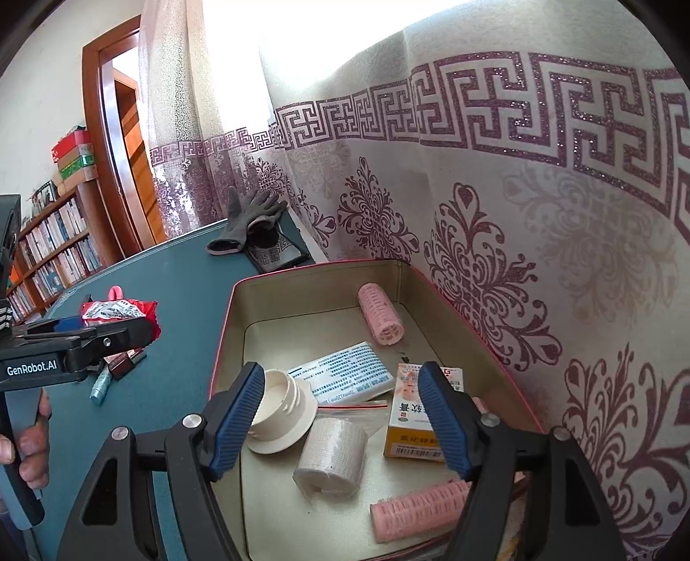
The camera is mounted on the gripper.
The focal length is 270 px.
Guess how far the bandage roll located at [332, 453] is from the lens.
Answer: 12.8 centimetres
Where along the depth axis is the leaflet located at [346, 378], counting from the camera?
Answer: 19.5 centimetres
Which one's further back, the orange-and-white medicine box located at [412, 417] or the spot at [148, 119]?
Answer: the spot at [148, 119]
How far back from the lens is the spot at [139, 378]?
Answer: 24.0 centimetres
Tell me the distance from the camera to the white cap located at [282, 409].
Answer: 15.4 centimetres
The spot at [416, 351] or the spot at [526, 234], farther from camera?
Answer: the spot at [416, 351]
How far from the camera would you say the spot at [359, 483] is?
Answer: 13.6 centimetres
Guess how far the spot at [240, 262] is from the lens.
Answer: 43.6 centimetres
